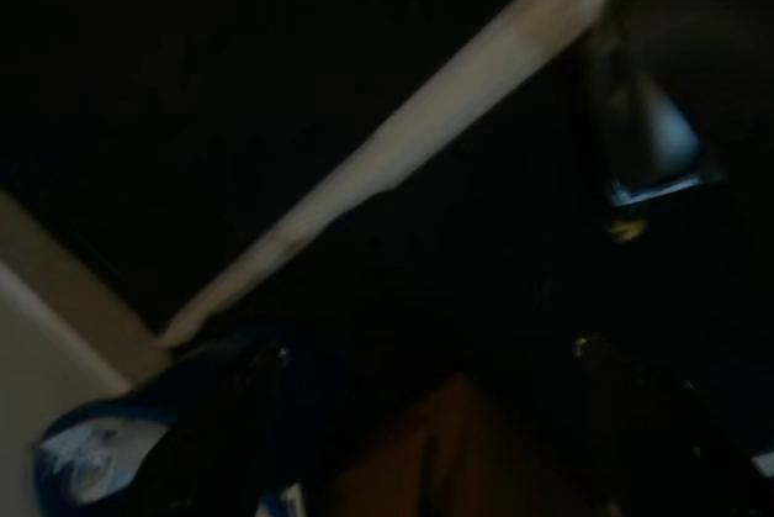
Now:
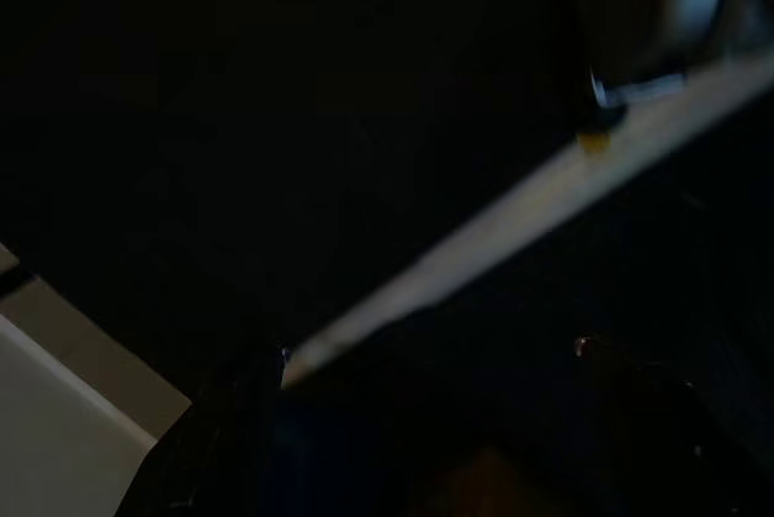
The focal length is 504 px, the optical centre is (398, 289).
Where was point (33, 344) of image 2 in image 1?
out of view
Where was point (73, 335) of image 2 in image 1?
out of view
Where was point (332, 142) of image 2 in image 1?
out of view
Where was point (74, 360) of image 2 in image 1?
out of view
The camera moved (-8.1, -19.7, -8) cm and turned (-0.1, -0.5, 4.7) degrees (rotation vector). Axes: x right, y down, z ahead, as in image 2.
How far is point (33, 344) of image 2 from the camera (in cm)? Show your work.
In image 1: out of view, so can't triangulate
Depth by eye ≈ 73.6 cm
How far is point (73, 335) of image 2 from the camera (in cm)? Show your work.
In image 1: out of view, so can't triangulate
Depth by eye ≈ 72.7 cm
